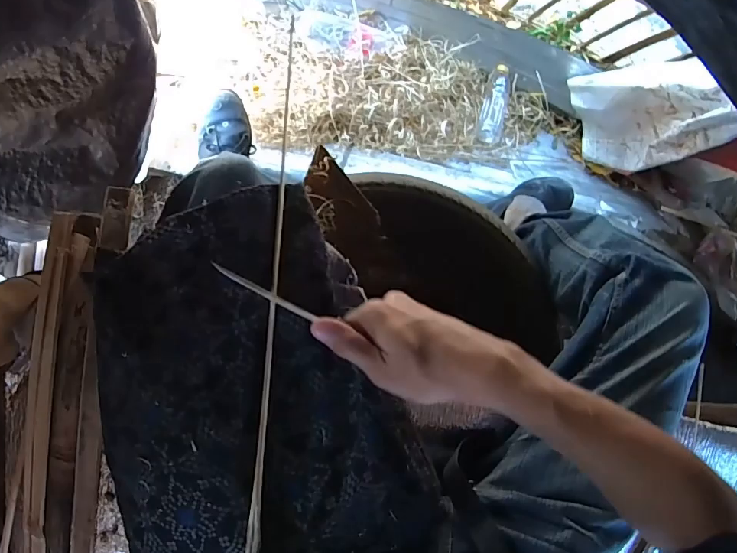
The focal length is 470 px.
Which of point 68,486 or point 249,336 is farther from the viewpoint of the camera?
point 68,486

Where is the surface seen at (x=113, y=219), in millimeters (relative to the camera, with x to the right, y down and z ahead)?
(-227, -52, 376)

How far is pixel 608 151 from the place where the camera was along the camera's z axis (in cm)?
101.2

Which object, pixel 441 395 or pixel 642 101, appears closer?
pixel 441 395

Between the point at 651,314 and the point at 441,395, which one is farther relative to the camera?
the point at 651,314

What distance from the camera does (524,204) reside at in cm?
77.6

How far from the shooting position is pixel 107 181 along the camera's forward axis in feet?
2.033

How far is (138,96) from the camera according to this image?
0.513 metres

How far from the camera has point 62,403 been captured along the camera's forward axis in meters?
0.385

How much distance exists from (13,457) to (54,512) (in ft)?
0.270

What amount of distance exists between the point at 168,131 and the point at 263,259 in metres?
0.722

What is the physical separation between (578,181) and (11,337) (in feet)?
3.769

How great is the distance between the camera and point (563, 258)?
64.1 centimetres

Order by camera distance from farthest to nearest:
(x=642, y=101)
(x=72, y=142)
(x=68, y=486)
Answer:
(x=642, y=101)
(x=72, y=142)
(x=68, y=486)

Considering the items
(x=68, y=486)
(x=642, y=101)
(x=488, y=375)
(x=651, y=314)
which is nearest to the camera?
(x=488, y=375)

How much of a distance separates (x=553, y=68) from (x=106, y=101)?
0.966 metres

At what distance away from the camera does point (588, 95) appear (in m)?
0.948

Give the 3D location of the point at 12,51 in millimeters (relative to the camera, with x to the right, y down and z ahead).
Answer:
(-401, -276, 387)

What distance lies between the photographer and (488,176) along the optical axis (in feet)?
3.223

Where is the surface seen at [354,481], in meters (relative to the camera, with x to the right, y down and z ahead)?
(-0.004, 0.147, 0.319)

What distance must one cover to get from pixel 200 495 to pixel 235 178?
0.252 m

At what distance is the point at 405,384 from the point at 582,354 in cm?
26.7

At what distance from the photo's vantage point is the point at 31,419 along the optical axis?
0.370m
